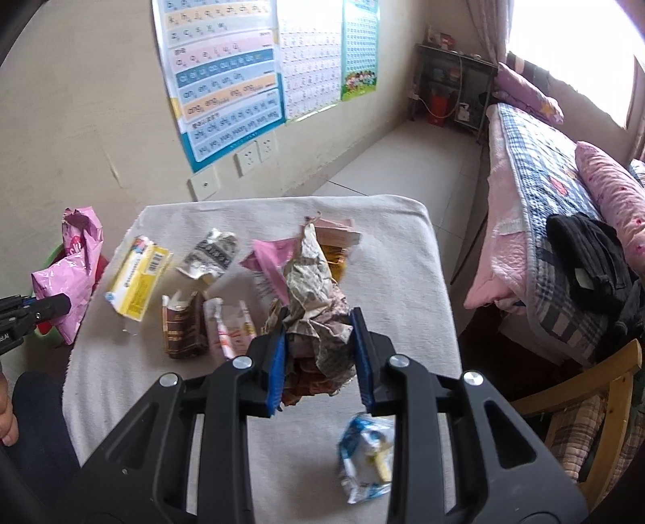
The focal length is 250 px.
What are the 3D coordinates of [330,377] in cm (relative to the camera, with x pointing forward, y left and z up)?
(10.0, -0.4, -5.5)

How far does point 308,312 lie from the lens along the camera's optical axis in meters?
0.11

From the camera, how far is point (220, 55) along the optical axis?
0.46m

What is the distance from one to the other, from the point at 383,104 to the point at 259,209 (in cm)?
143.8

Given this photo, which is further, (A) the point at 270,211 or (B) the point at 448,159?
(B) the point at 448,159

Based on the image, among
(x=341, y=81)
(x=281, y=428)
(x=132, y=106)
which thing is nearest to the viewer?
(x=281, y=428)

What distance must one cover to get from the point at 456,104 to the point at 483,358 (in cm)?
212.8

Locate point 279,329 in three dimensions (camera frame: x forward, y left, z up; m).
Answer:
(0.101, 0.018, -0.032)

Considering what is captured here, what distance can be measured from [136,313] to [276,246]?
209 mm

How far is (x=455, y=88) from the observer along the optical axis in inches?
61.69

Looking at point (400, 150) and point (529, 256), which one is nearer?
point (529, 256)

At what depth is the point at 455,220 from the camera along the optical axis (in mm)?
1033

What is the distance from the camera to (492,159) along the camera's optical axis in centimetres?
68.0

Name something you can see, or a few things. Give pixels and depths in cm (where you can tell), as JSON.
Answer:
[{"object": "yellow box", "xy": [137, 281], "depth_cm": 26.8}, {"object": "brown packet", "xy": [184, 327], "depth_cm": 24.8}, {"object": "wooden chair", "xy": [597, 387]}, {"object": "blue-white wrapper", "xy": [365, 456], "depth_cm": 15.2}, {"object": "pink tube", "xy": [230, 327], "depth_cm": 23.5}, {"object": "white cloth-covered table", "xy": [403, 257], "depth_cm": 32.7}]

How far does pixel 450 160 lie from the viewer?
4.632 feet

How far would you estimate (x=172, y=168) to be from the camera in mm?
536

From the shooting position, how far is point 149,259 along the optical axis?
0.29 metres

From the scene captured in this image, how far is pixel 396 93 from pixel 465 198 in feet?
3.06
